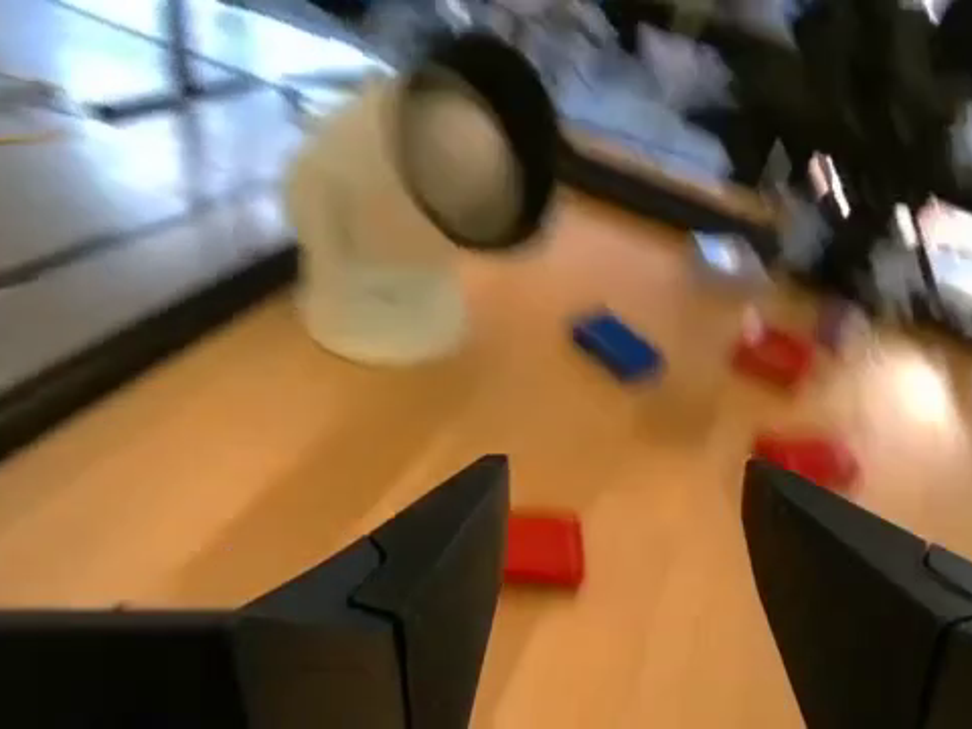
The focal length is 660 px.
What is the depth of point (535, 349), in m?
0.443
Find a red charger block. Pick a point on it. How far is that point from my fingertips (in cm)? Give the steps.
Where the fingertips would meet: pixel (623, 486), depth ≈ 11.0 cm
Red charger block: pixel (545, 539), depth ≈ 30.4 cm
Ahead = object depth − fingertip depth = 30.4 − 11.0 = 19.4 cm
Right of the fingertips ≈ -1.8 cm
Down from the fingertips ≈ 5.9 cm
Distance = √(ahead² + right² + down²) = √(19.4² + (-1.8)² + 5.9²) = 20.4 cm
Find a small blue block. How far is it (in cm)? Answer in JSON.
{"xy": [608, 341], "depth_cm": 44.3}
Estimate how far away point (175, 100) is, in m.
2.685
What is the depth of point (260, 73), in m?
3.100
